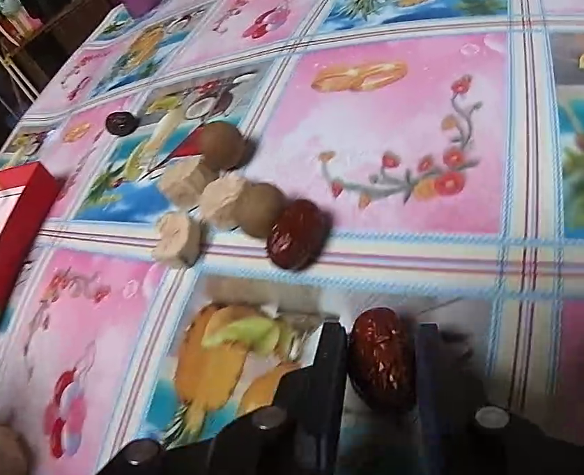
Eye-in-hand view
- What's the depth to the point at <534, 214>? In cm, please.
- 13.0 cm
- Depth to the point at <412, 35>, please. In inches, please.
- 8.5 in
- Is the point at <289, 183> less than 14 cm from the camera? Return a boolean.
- False
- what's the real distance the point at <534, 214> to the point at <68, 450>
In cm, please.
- 22.4 cm
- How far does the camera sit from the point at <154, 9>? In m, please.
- 0.517 m
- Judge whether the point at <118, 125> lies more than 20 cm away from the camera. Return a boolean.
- True
